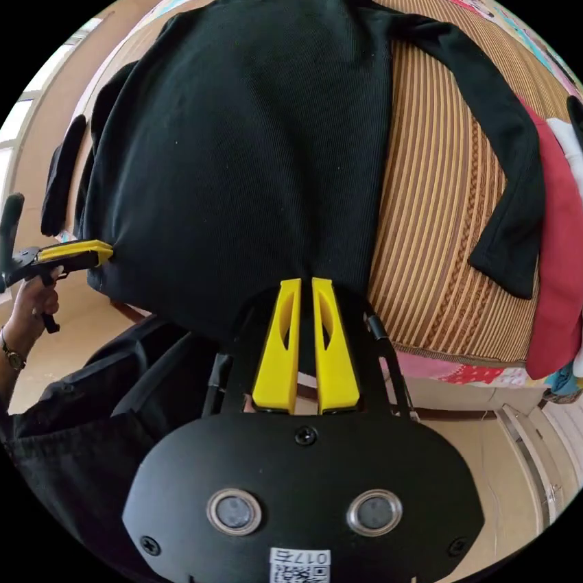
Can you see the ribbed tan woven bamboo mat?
yes
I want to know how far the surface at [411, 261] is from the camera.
6.1 inches
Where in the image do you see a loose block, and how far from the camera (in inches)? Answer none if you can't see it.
none
